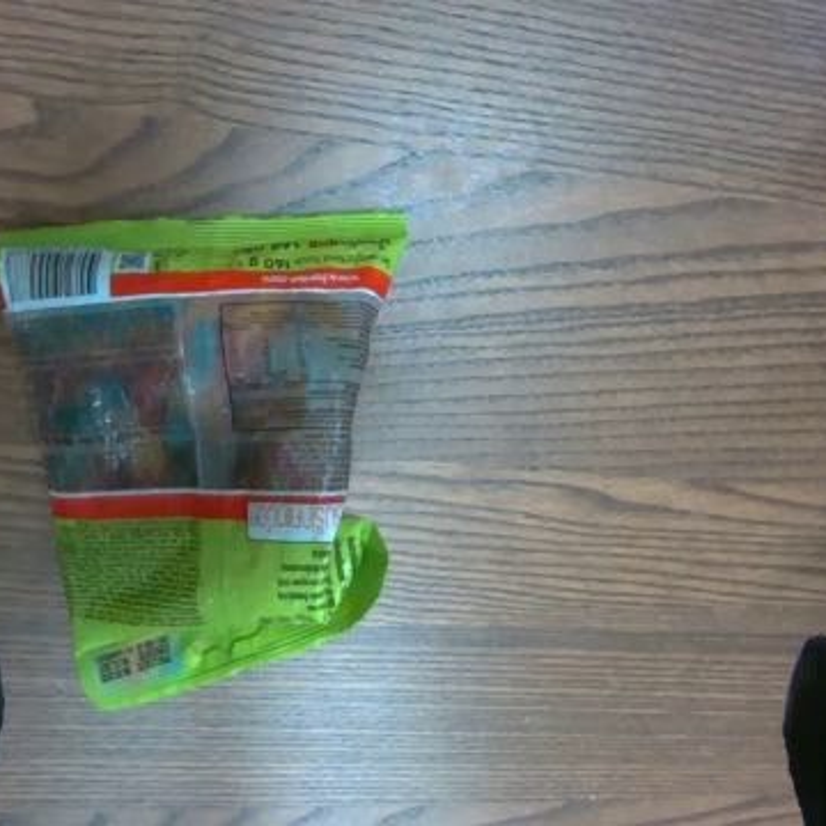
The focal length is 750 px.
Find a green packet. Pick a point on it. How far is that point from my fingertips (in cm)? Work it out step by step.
Where the fingertips would meet: at (373, 678), depth ≈ 9.5 cm
Green packet: at (191, 322), depth ≈ 24.5 cm
Forward = object depth − fingertip depth = 24.5 − 9.5 = 15.0 cm
Right of the fingertips ≈ -6.1 cm
Down from the fingertips ≈ -6.4 cm
Distance = √(forward² + right² + down²) = √(15.0² + (-6.1)² + (-6.4)²) = 17.4 cm
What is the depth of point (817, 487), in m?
0.338
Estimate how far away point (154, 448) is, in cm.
25.2
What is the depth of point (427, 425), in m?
0.301
